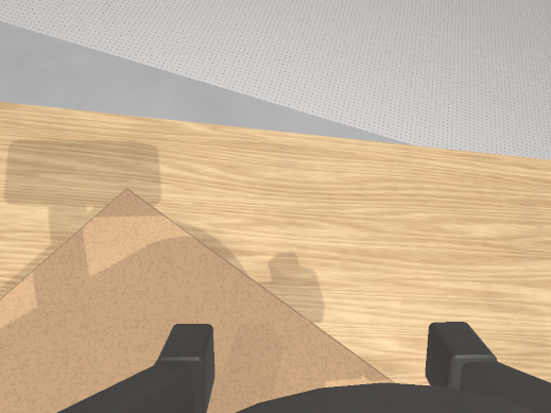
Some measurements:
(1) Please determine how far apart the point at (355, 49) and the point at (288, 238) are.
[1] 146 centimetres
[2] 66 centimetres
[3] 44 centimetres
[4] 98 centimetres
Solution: 1
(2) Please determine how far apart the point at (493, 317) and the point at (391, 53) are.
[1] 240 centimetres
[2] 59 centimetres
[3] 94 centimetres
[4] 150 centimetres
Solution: 4
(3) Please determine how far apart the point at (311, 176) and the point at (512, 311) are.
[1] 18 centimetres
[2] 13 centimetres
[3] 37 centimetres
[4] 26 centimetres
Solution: 2
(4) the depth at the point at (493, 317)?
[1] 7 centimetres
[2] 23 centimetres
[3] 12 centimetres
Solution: 2
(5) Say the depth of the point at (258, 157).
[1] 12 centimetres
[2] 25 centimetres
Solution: 2
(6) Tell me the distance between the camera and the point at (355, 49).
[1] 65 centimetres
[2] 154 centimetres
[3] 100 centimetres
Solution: 2
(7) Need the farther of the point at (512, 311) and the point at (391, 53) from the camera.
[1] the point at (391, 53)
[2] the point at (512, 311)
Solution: 1
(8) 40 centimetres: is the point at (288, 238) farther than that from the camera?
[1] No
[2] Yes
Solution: 1
